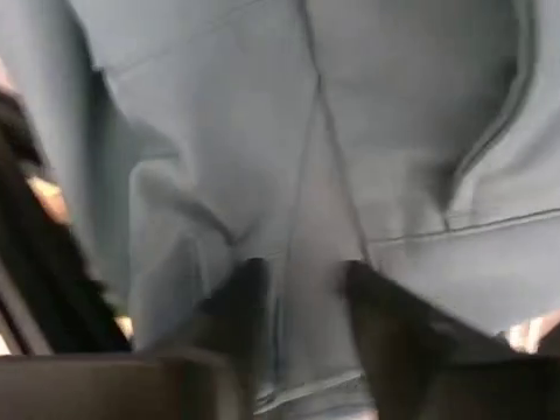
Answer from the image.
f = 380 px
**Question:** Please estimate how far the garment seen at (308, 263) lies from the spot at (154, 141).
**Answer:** roughly 6cm

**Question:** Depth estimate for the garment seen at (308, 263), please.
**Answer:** roughly 11cm

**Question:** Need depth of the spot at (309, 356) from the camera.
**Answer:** roughly 11cm

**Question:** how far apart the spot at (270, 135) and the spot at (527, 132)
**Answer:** roughly 7cm

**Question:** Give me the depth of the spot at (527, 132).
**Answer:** roughly 10cm

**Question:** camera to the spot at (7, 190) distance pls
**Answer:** roughly 11cm

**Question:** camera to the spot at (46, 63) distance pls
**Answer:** roughly 10cm

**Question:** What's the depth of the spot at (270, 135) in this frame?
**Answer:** roughly 10cm

